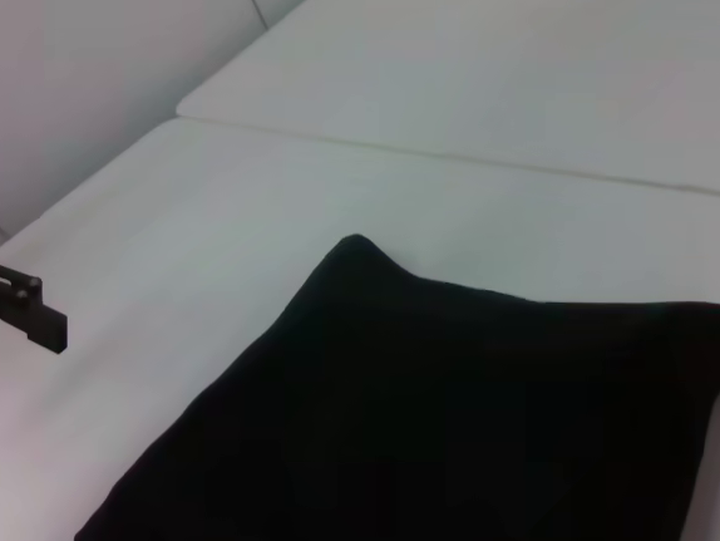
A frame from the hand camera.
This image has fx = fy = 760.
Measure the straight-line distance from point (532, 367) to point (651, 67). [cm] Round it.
approx 28 cm
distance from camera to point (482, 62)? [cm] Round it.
The camera is 65 cm from point (482, 62).
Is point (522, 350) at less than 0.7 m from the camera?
yes
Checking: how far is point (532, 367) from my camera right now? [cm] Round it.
The camera is 37 cm from point (532, 367).
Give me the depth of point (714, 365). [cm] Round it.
The camera is 34 cm from point (714, 365).
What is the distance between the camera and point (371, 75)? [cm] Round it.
That's 71 cm.
